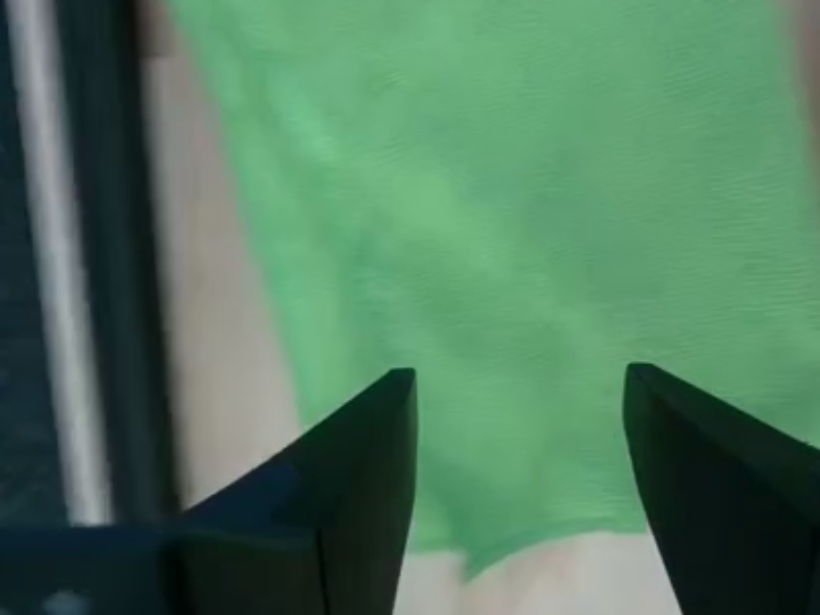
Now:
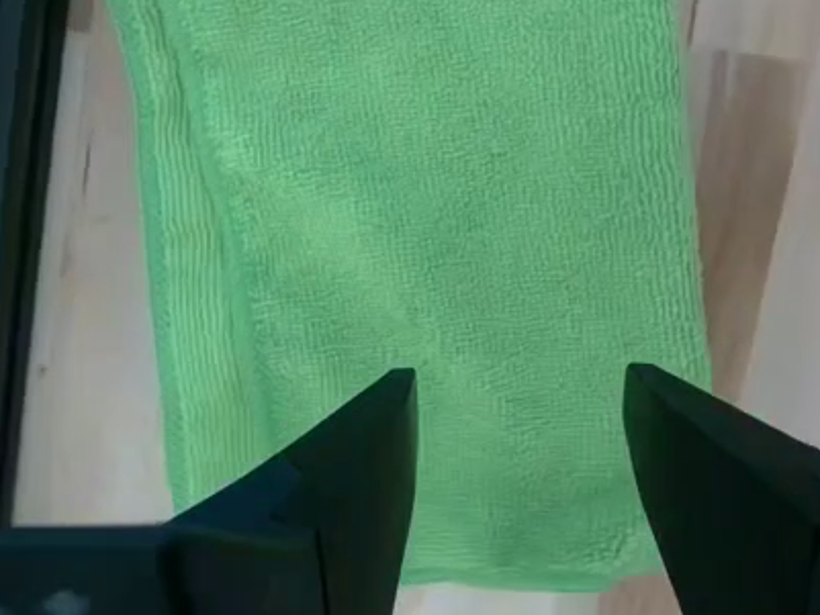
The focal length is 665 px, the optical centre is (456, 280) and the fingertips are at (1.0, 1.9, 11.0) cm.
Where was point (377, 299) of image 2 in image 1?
[481, 263]
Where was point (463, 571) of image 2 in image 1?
[612, 518]
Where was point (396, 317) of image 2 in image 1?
[504, 277]
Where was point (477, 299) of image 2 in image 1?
[586, 246]
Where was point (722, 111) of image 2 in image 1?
out of view
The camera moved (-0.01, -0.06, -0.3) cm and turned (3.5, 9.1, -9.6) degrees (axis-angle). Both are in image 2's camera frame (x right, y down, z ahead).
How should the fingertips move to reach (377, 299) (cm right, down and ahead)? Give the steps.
Match in image 1: (481, 263)
Lens distortion: small
Without the rotation = (481, 263) rotated by (-3.5, -9.1, 9.6) degrees = (375, 299)
Parallax in x = 375 - 377 = -2 px, too small to triangulate
Depth by eye ≈ 19.1 cm
Right of the camera = (x - centre x) * depth / focal length = (377 - 456) * 19.1 / 665 = -2.3 cm
Down from the camera = (y - centre y) * depth / focal length = (299 - 280) * 19.1 / 665 = 0.5 cm
From the fingertips = (right, down, depth) - fingertips = (-2.3, 0.5, 19.1) - (1.0, 1.9, 11.0) = (-3.3, -1.4, 8.1) cm
Is that point where the fingertips would close? no
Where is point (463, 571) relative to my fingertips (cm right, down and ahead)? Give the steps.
Match in image 1: (612, 518)
Lens distortion: small
Without the rotation = (612, 518) rotated by (-3.5, -9.1, 9.6) degrees = (462, 574)
Parallax in y = 574 - 571 = 3 px, too small to triangulate
Depth by eye ≈ 18.9 cm
Right of the camera = (x - centre x) * depth / focal length = (463 - 456) * 18.9 / 665 = 0.2 cm
Down from the camera = (y - centre y) * depth / focal length = (571 - 280) * 18.9 / 665 = 8.3 cm
From the fingertips = (right, down, depth) - fingertips = (0.2, 8.3, 18.9) - (1.0, 1.9, 11.0) = (-0.8, 6.4, 7.9) cm
Is that point where the fingertips would close? no
